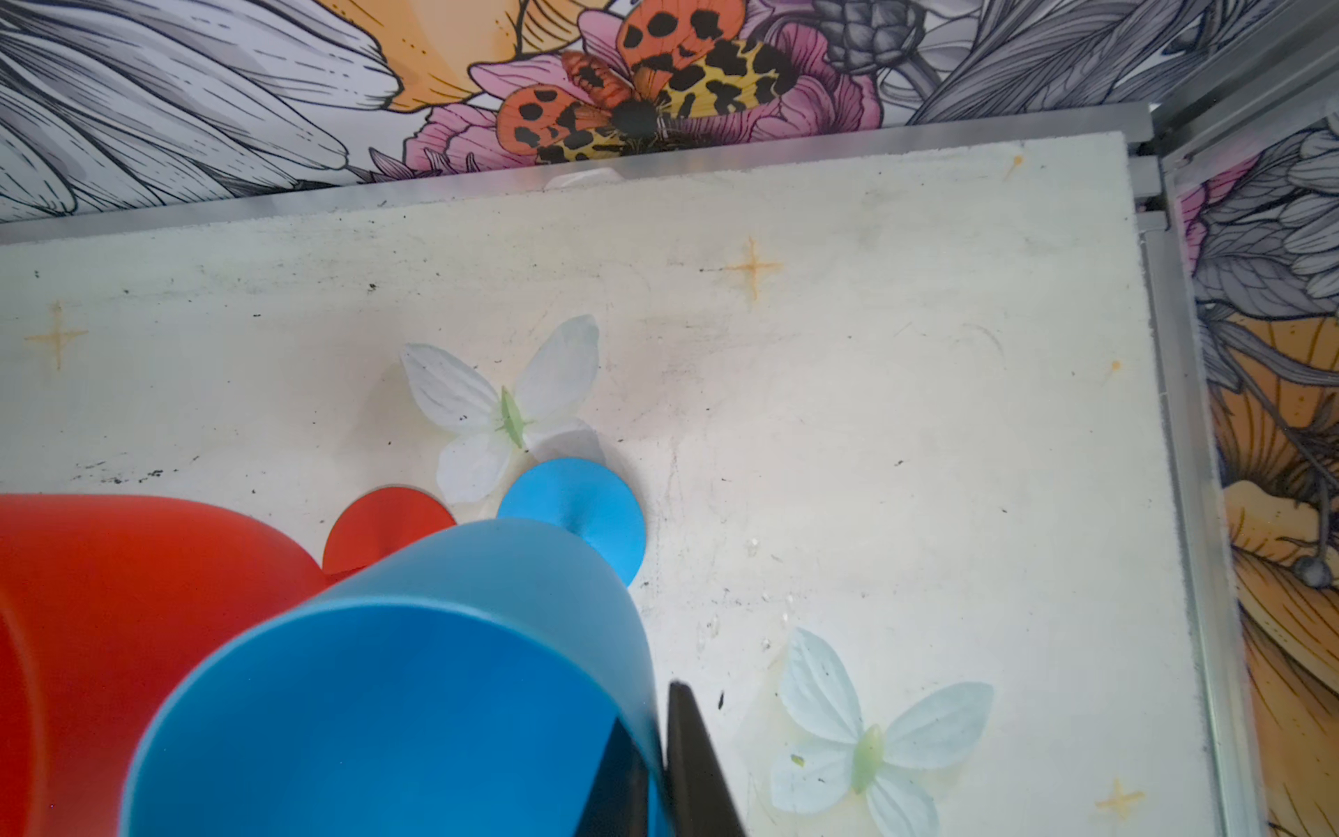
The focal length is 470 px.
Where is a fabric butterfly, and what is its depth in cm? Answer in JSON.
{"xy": [699, 74], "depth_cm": 22.0}
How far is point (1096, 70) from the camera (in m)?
0.242
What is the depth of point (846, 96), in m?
0.242
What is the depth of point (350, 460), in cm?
24.5
